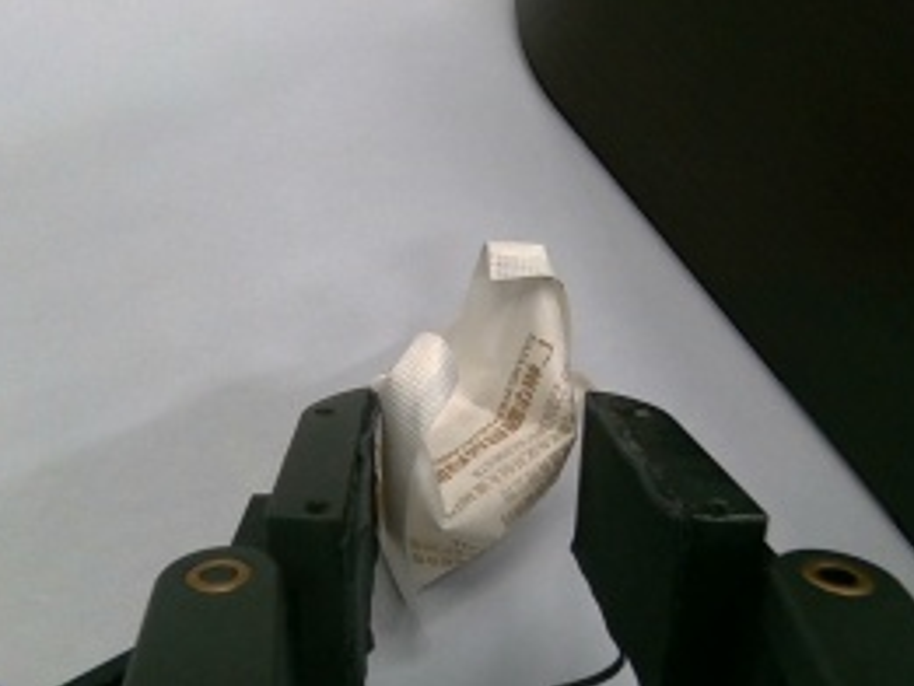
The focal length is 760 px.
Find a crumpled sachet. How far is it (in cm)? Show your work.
Position in the image: (478, 421)
Edge pixels: (383, 540), (567, 302)
Apparent size = √((567 - 383)² + (540 - 302)²) = 301 px
Real size ≈ 3.8 cm
Distance from the camera = focal length × real size / apparent size = 760 × 3.8 / 301 = 9.6 cm
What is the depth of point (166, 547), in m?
0.115
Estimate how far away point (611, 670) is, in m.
0.120
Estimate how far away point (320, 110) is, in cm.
14.2
